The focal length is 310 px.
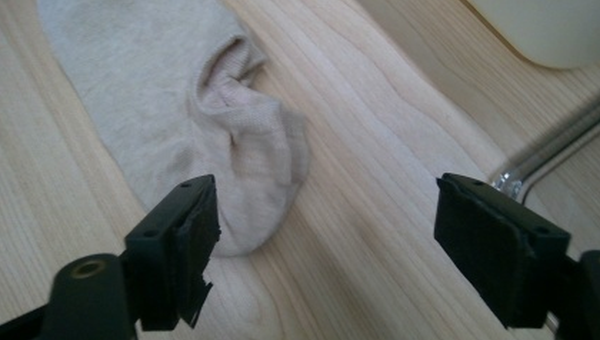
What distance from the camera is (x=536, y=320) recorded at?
65mm

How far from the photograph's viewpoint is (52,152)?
149mm

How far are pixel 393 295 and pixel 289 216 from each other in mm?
54

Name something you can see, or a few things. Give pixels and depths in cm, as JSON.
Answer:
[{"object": "sock", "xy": [190, 120], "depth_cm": 14.9}]

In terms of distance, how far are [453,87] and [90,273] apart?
0.155 meters

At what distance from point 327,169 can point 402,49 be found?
71mm

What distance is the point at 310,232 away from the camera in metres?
0.136

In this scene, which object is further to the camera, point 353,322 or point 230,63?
point 230,63

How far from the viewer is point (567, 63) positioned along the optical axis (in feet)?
0.465

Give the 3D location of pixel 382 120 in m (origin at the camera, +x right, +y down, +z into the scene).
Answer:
(0.038, -0.023, 0.145)

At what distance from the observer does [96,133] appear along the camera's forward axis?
15.0cm

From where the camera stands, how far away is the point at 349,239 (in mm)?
134

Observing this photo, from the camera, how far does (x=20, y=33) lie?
0.163m

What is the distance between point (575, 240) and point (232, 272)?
14.6 centimetres

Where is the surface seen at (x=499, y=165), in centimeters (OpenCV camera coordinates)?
(8.9, -0.2, 13.8)

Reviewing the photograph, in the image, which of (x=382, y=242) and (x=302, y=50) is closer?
(x=382, y=242)

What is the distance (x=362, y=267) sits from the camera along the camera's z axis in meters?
0.132
